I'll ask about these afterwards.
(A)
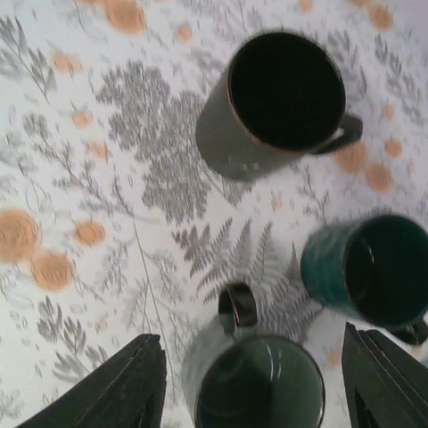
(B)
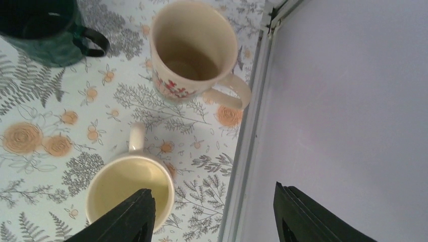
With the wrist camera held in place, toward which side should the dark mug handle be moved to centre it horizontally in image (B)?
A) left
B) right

B)

